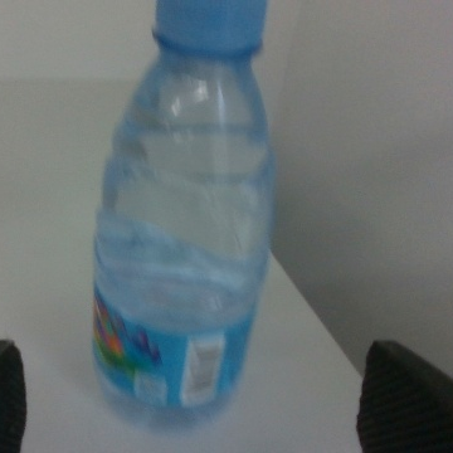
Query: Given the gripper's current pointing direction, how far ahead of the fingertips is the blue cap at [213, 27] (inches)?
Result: 2.2
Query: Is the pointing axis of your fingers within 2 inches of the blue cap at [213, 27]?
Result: no
